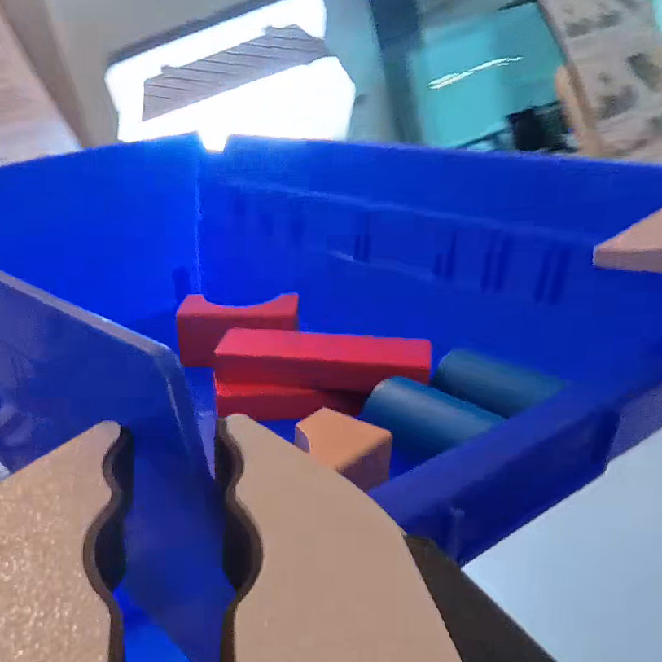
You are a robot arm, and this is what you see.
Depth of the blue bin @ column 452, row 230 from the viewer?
About 31.4 cm.
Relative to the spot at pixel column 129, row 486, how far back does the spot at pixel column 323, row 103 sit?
About 63.5 cm.
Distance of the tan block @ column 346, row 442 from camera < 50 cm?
Yep.
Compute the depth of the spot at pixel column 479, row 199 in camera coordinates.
About 30.7 cm.
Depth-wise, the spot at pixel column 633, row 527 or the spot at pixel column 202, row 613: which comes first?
The spot at pixel column 202, row 613.
